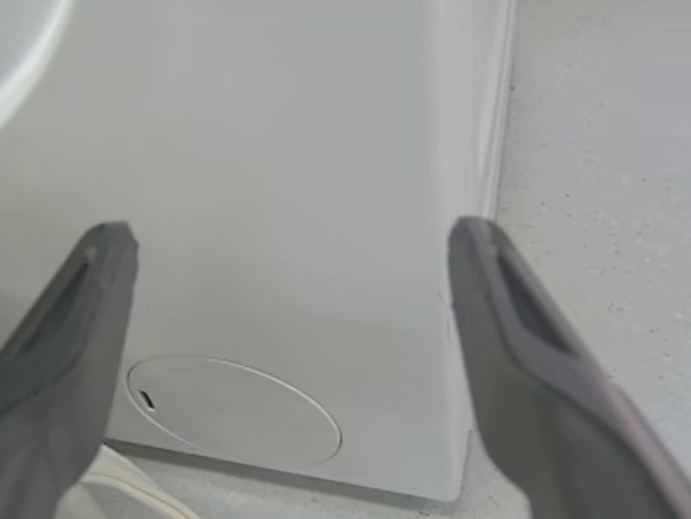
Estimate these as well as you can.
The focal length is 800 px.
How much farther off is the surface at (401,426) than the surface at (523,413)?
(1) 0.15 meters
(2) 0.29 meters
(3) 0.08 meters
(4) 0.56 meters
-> (2) 0.29 meters
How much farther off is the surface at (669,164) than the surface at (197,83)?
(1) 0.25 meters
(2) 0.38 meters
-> (2) 0.38 meters
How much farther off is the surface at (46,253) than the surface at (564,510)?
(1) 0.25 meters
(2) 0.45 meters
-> (1) 0.25 meters
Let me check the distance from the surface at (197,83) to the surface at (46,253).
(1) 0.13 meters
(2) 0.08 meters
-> (1) 0.13 meters
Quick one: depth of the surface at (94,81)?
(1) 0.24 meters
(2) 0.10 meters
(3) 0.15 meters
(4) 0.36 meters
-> (1) 0.24 meters
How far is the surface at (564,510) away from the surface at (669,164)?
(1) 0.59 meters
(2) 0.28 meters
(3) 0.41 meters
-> (1) 0.59 meters
